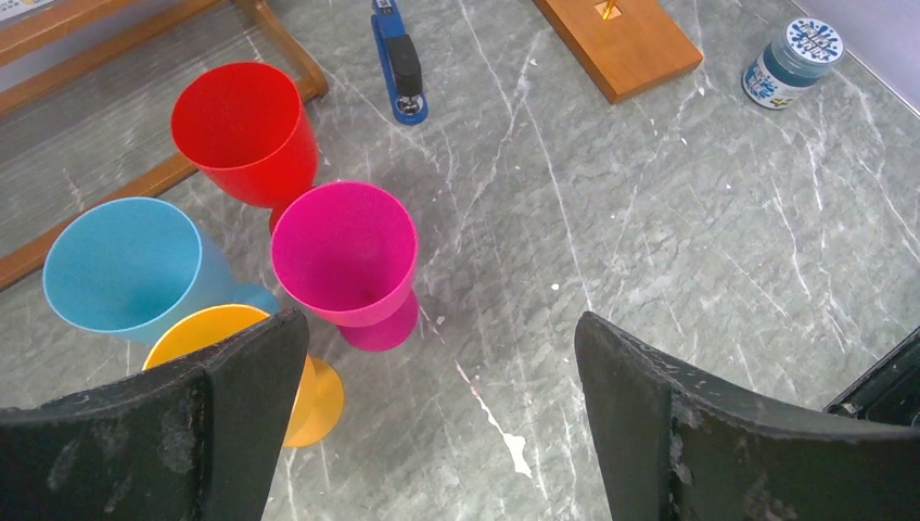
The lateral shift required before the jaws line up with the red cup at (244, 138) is 15.9 centimeters left.
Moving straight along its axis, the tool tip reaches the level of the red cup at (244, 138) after 21.5 centimeters.
